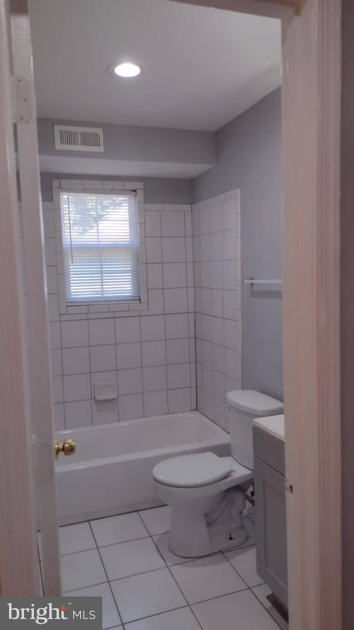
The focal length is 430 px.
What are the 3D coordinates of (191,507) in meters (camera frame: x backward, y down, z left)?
(-2.28, 1.01, -0.07)

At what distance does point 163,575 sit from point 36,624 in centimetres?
151

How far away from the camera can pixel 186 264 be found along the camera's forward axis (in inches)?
138

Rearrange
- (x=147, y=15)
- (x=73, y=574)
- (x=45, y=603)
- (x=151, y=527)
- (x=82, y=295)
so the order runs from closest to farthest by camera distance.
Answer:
(x=45, y=603) < (x=147, y=15) < (x=73, y=574) < (x=151, y=527) < (x=82, y=295)

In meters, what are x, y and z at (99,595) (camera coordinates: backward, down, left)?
(-2.01, 1.30, 0.36)

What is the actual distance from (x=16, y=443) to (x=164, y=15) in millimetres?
1626

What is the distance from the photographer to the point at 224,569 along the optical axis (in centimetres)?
218

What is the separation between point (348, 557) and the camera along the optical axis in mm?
1024

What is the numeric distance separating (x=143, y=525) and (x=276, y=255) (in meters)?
1.79

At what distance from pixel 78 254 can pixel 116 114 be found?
1053 mm

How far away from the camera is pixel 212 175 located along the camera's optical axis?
309cm

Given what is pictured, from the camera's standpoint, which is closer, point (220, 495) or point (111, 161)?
point (220, 495)

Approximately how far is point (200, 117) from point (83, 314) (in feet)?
5.21

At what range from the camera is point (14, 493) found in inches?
30.6

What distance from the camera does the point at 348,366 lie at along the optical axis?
1.00 meters

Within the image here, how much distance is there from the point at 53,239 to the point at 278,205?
5.40 ft

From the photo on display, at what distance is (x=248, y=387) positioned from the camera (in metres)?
2.75

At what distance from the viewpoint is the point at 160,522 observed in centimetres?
266

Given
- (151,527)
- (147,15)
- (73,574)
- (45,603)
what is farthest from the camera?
(151,527)

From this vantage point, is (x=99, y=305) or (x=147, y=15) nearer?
(x=147, y=15)

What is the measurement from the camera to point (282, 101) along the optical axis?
1.06m

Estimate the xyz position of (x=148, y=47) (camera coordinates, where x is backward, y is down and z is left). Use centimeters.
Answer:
(-188, -116, 12)

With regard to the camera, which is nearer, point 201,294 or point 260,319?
point 260,319
